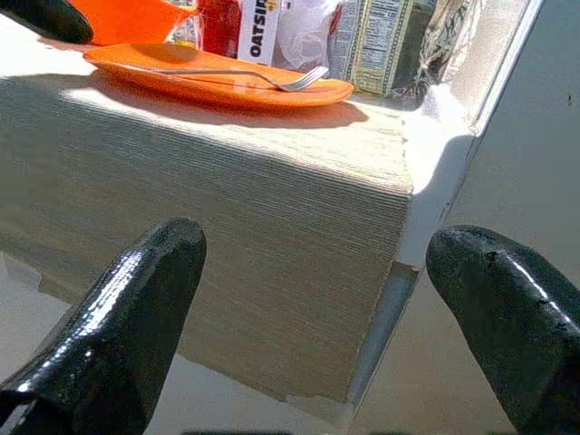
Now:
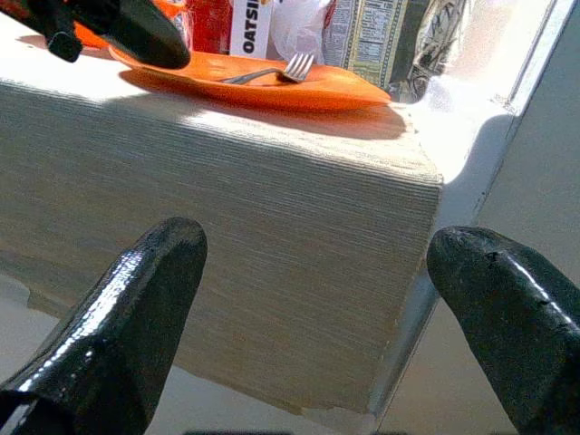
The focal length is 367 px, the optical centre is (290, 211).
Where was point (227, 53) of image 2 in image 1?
[234, 55]
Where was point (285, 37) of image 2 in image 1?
[291, 42]
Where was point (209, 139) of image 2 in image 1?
[205, 145]
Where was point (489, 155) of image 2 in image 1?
[454, 170]
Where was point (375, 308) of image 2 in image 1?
[352, 305]
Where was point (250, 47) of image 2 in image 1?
[257, 51]
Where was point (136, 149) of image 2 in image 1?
[140, 151]
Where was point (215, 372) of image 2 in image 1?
[208, 358]
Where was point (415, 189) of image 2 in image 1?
[387, 198]
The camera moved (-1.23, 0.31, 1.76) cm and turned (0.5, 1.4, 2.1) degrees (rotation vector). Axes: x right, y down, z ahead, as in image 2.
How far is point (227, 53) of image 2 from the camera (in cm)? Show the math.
In image 1: (234, 55)
Lens distortion: small
With the camera's turn undone = (234, 55) rotated by (-0.5, -1.4, -2.1) degrees = (219, 60)
Shift in x = 219 - 227 = -8 px, too small to triangulate
Depth by eye ~ 52.0 cm
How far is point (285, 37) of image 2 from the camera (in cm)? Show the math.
In image 1: (291, 42)
Lens distortion: small
With the camera's turn undone = (291, 42) rotated by (-0.5, -1.4, -2.1) degrees = (276, 46)
Shift in x = 276 - 285 = -9 px, too small to triangulate
Depth by eye ~ 46.9 cm
